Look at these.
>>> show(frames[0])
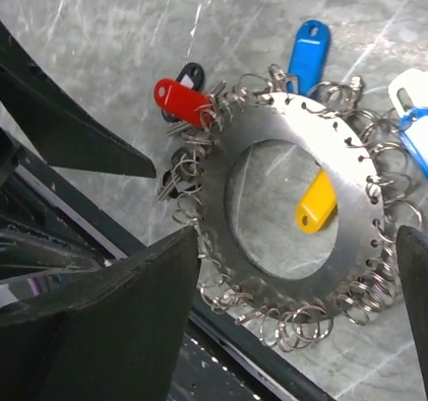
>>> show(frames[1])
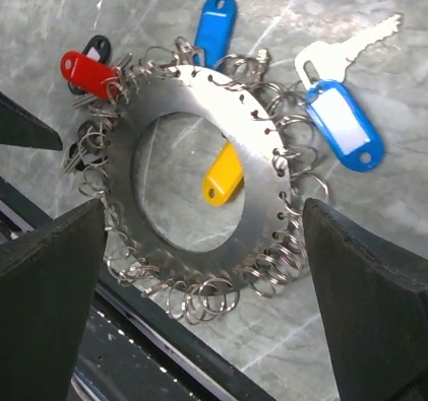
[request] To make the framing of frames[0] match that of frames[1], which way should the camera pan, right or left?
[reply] right
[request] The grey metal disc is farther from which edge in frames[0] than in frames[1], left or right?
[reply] left
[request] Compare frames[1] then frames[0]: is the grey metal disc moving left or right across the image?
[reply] right
